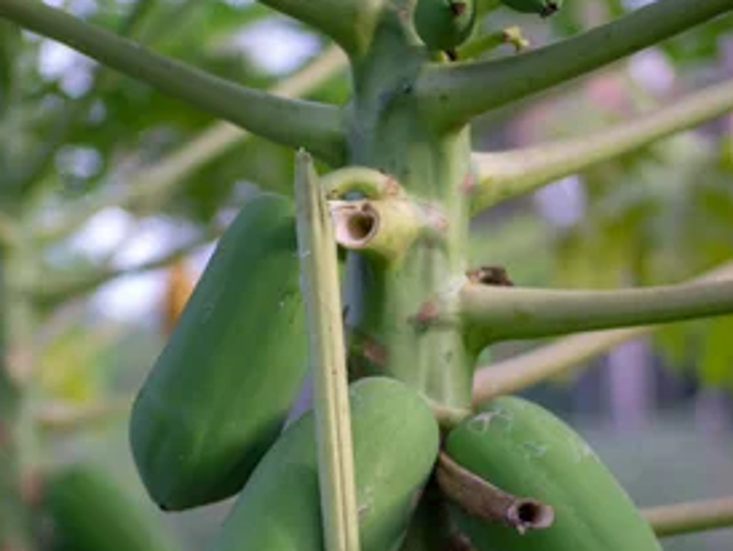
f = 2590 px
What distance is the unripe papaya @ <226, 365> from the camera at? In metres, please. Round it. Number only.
1.7
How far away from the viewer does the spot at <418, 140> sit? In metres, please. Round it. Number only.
1.8
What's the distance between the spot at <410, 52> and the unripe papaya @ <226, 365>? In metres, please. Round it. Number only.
0.3
